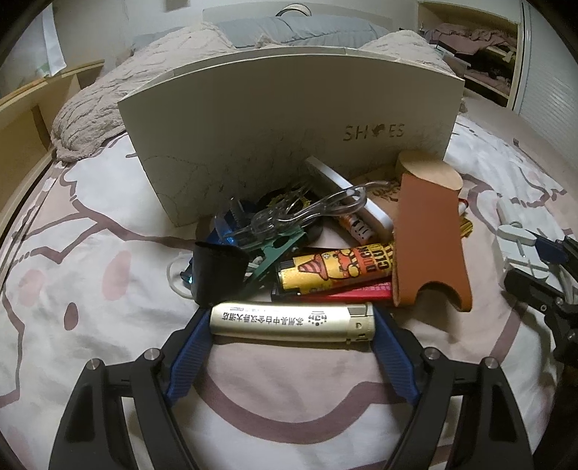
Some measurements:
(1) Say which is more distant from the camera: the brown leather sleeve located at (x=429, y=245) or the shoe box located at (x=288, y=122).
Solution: The shoe box.
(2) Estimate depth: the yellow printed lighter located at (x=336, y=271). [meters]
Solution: 0.113 m.
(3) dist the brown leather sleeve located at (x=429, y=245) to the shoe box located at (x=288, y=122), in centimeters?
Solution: 11.7 cm.
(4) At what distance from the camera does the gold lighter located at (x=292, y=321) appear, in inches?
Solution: 3.9 in.
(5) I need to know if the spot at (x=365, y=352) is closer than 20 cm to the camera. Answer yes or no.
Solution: Yes.
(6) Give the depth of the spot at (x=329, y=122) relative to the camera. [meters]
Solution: 0.150 m.
